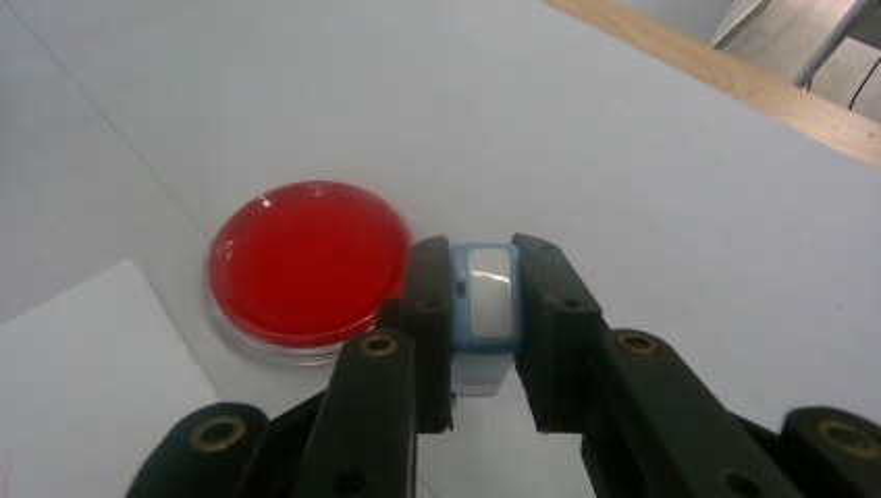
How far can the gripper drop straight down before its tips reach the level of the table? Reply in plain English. The tool tip's height over the table is 6.7 centimeters.
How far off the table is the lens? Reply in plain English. The lens's height over the table is 16.0 centimeters.
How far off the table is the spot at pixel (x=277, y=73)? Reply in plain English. Measured up from the table, the spot at pixel (x=277, y=73) is at 0.0 centimeters.
